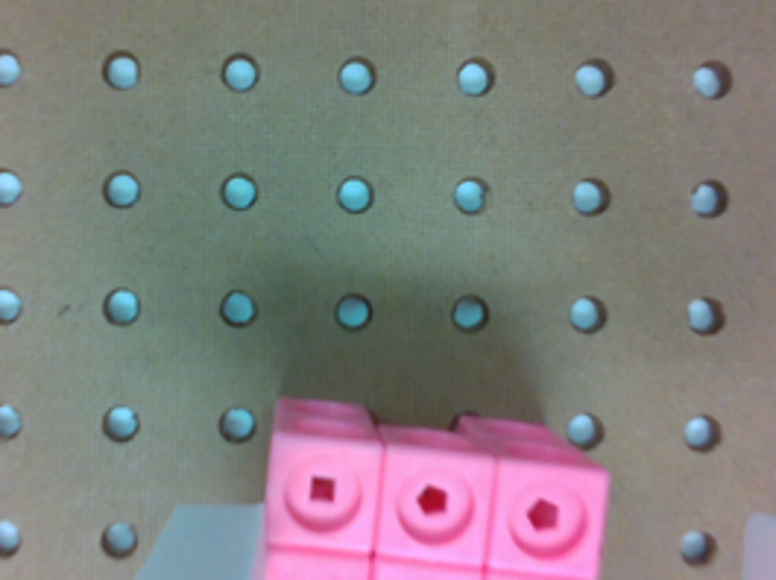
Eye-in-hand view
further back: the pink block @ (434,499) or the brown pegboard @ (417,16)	the brown pegboard
